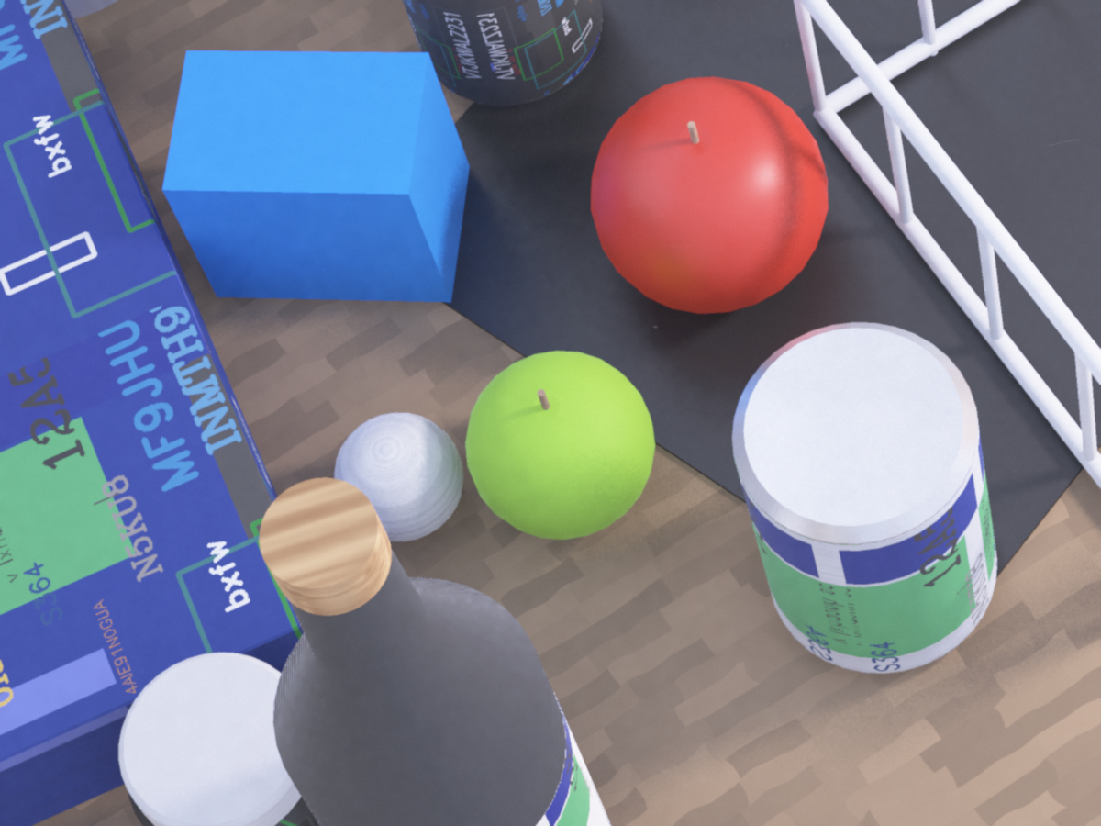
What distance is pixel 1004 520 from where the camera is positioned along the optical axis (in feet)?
4.055

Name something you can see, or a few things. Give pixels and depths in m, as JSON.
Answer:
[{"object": "block", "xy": [317, 175], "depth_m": 1.247}, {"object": "can", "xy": [868, 496], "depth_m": 1.126}]

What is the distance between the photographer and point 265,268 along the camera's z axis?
1.297 m

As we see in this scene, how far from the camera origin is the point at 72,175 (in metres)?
1.291

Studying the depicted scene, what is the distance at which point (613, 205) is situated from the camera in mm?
1243

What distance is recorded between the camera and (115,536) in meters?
1.227

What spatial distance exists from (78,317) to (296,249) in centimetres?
7.7

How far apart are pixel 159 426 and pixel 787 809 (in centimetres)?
24.0

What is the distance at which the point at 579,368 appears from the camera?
4.023 feet

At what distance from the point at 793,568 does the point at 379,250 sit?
20.3 centimetres

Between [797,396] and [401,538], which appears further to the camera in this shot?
[401,538]

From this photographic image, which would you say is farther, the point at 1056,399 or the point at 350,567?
the point at 1056,399

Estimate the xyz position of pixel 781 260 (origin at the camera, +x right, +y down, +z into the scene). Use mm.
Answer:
(76, -50, 1242)

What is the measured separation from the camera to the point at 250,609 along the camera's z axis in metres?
1.207

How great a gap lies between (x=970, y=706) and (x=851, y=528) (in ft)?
0.379

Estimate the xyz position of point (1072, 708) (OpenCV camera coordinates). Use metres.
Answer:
(0.166, 0.094, 1.206)

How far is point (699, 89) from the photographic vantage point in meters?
1.248

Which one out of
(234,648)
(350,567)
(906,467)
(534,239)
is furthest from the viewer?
(534,239)
